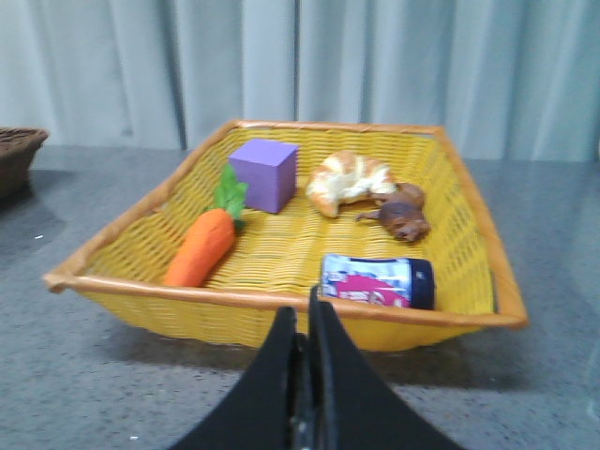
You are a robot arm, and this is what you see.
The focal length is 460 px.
the surface at column 127, row 328 depth estimate: 35.1 centimetres
the surface at column 213, row 429 depth estimate: 6.6 centimetres
the surface at column 154, row 122 depth estimate: 78.6 centimetres
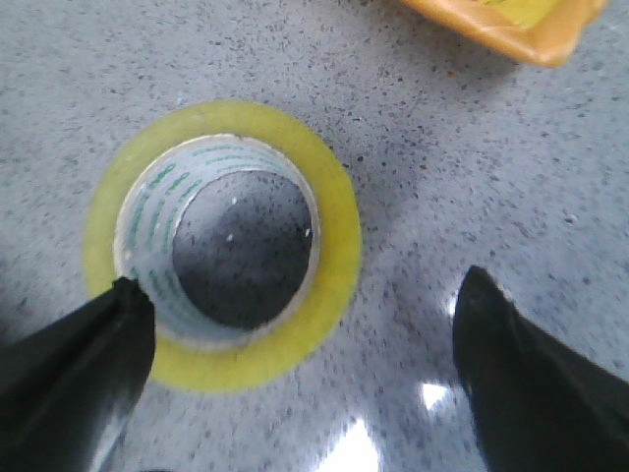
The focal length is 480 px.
the surface at column 356, row 384 depth estimate: 21.5 centimetres
the surface at column 37, row 158 depth estimate: 25.7 centimetres
the surface at column 364, row 448 depth estimate: 21.0 centimetres
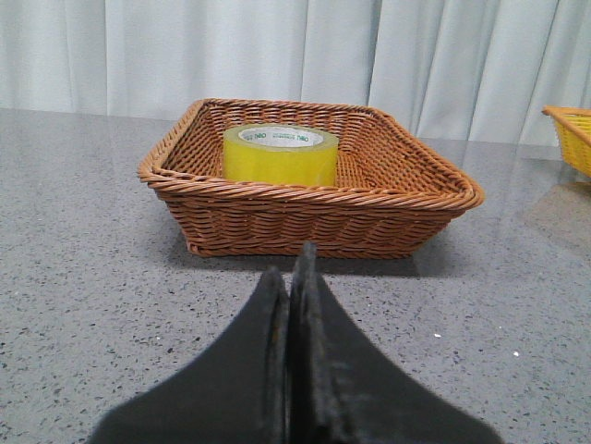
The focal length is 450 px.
the surface at column 126, row 391 depth estimate: 21.1 centimetres
the surface at column 488, row 411 depth estimate: 21.8 centimetres
the surface at column 525, row 236 depth estimate: 42.2 centimetres
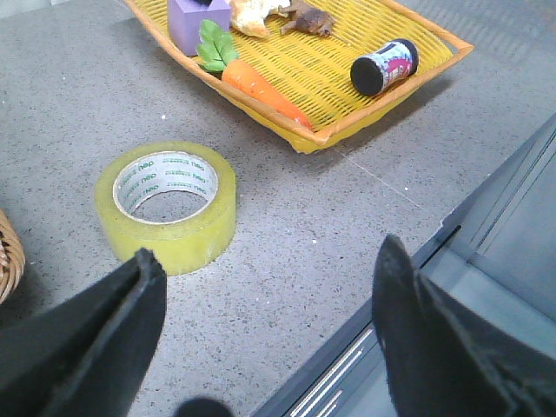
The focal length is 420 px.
the surface at column 95, row 193 depth estimate: 33.4 centimetres
the surface at column 475, row 243 depth estimate: 110.7 centimetres
the surface at column 318, row 124 depth estimate: 47.7 centimetres
